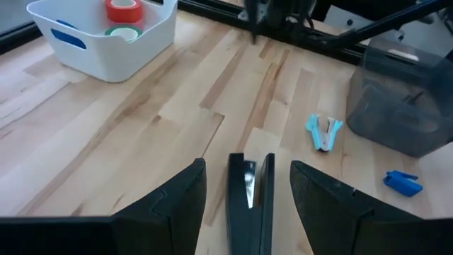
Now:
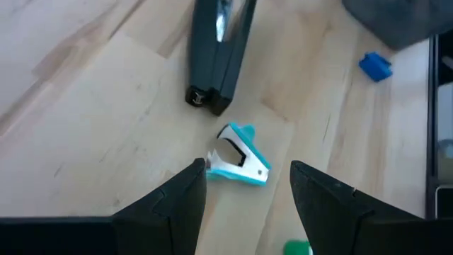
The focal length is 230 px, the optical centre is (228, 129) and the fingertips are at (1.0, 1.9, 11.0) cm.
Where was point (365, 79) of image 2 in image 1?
[397, 196]
